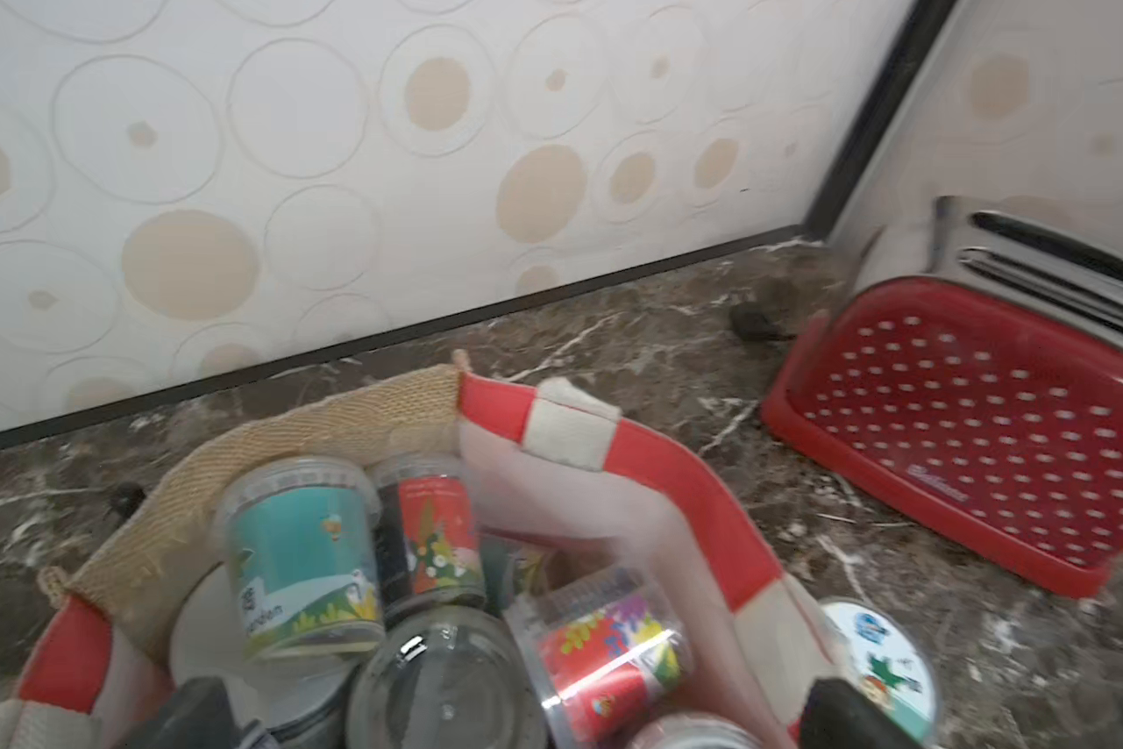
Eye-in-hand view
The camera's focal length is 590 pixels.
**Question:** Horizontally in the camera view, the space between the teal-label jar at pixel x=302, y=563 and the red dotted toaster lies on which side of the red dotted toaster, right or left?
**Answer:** Left

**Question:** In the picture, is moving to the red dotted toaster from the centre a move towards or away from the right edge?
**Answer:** Towards

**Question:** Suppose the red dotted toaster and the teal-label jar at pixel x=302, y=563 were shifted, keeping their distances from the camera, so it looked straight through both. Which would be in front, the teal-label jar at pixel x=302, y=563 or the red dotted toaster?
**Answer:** The teal-label jar

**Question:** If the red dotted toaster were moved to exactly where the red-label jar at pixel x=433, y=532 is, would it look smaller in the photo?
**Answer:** No

